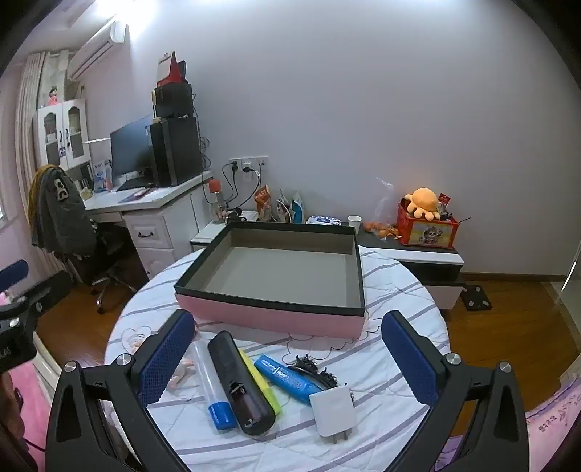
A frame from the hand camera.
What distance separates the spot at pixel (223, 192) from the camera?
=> 1369 mm, roughly.
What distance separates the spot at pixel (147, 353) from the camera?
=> 67 mm, roughly.
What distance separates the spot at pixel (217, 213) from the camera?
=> 1274 mm, roughly.
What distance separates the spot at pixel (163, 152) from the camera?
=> 959 mm, roughly.
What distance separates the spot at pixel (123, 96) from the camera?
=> 1094 mm, roughly.
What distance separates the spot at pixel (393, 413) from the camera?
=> 181 mm, roughly.
